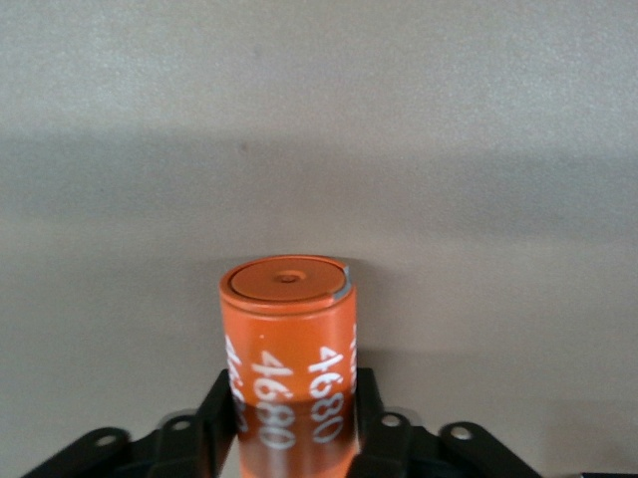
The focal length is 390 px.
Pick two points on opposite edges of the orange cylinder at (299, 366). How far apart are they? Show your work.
Physical size ≈ 4.2 cm
Edges: (228, 366), (355, 366)
Apparent size = 355 - 228 = 127 px
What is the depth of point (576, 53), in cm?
12.3
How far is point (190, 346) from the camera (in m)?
0.162
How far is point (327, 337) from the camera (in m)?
0.118
